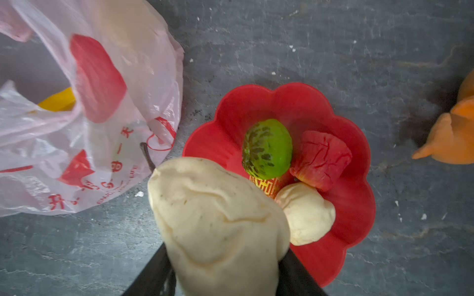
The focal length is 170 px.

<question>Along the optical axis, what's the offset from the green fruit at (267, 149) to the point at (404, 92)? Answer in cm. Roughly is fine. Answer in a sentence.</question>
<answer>Relative to the camera, the point at (404, 92) is deeper than the green fruit at (267, 149) by 9 cm.</answer>
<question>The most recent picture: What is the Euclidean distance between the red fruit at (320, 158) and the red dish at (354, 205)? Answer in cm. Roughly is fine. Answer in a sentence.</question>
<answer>In the real scene, the red fruit at (320, 158) and the red dish at (354, 205) are separated by 9 cm, point to point.</answer>
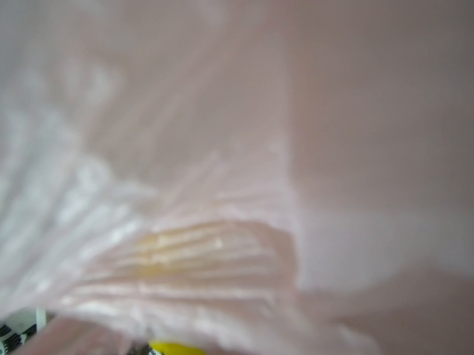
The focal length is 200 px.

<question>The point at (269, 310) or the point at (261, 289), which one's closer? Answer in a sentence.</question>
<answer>From the camera's viewpoint, the closer of the point at (261, 289) and the point at (269, 310) is the point at (269, 310).</answer>
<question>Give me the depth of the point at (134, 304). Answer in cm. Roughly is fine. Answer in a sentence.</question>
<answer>Along the camera's viewing axis, the point at (134, 304) is 20 cm out.</answer>
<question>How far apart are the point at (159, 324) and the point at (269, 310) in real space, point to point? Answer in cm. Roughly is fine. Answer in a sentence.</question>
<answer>A string stretched from the point at (159, 324) to the point at (269, 310) would measure 18 cm.</answer>
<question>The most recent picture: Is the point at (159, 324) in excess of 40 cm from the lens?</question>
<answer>Nope.</answer>
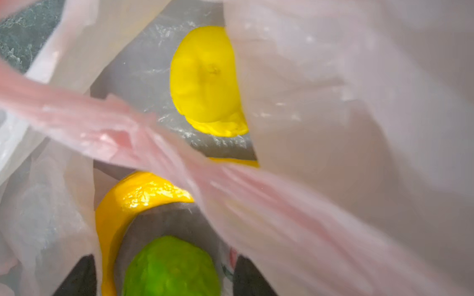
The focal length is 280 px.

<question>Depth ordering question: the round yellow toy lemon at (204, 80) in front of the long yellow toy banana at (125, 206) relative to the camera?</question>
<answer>Yep.</answer>
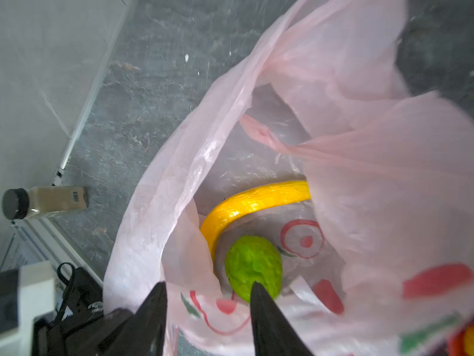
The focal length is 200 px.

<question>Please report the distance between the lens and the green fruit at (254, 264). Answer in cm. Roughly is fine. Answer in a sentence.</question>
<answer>From where the picture was taken, the green fruit at (254, 264) is about 22 cm away.</answer>
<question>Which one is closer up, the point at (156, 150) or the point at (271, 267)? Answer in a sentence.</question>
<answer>Comparing the point at (156, 150) and the point at (271, 267), the smaller distance from the camera belongs to the point at (271, 267).</answer>
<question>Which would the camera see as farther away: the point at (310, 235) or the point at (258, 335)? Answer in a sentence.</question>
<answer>Between the point at (310, 235) and the point at (258, 335), the object deeper in the scene is the point at (310, 235).</answer>
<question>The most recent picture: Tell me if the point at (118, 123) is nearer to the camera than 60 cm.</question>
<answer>Yep.</answer>
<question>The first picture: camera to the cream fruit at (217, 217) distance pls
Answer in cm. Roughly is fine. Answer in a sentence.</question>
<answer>Judging by eye, the cream fruit at (217, 217) is 8 cm from the camera.</answer>
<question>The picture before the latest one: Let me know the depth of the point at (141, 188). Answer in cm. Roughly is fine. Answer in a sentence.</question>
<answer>Relative to the camera, the point at (141, 188) sits at a depth of 20 cm.</answer>
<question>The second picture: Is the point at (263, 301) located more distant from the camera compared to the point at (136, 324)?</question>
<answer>Yep.</answer>
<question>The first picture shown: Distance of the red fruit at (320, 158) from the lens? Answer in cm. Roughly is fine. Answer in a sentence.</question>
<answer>The red fruit at (320, 158) has a depth from the camera of 20 cm.</answer>
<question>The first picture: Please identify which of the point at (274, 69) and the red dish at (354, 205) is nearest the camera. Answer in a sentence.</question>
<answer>Between the point at (274, 69) and the red dish at (354, 205), the lens is nearest to the red dish at (354, 205).</answer>
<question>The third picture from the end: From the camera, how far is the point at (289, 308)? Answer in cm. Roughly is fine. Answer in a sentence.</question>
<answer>The distance between the lens and the point at (289, 308) is 22 cm.</answer>
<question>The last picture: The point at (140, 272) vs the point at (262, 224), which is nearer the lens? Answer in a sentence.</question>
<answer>When the point at (140, 272) and the point at (262, 224) are compared by distance to the camera, the closer is the point at (140, 272).</answer>
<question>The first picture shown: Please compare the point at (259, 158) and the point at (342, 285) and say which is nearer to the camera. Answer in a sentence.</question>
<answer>Of the point at (259, 158) and the point at (342, 285), the shallower in depth is the point at (259, 158).</answer>
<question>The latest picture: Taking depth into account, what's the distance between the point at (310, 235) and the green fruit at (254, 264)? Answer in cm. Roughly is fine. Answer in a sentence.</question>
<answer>The distance separating the point at (310, 235) and the green fruit at (254, 264) is roughly 9 cm.</answer>
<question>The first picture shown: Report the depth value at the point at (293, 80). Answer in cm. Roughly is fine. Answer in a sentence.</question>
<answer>From the lens, the point at (293, 80) is about 28 cm away.</answer>
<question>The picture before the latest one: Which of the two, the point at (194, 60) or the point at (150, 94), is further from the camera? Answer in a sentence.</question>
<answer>Comparing how far the point at (194, 60) and the point at (150, 94) are from the camera, the farther is the point at (150, 94).</answer>
